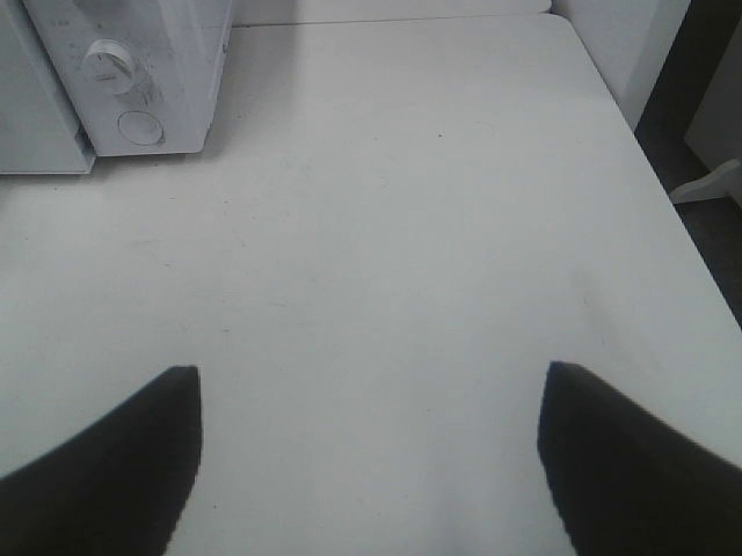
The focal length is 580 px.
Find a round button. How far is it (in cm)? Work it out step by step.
Location: (140, 127)
Edges: (118, 128), (161, 128)
Apparent size = 161 - 118 = 43 px
Real size: about 3.5 cm
Depth = focal length * real size / apparent size = 580 * 3.5 / 43 = 47.2 cm
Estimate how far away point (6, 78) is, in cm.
44.9
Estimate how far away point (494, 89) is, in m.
0.60
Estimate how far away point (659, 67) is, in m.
0.57
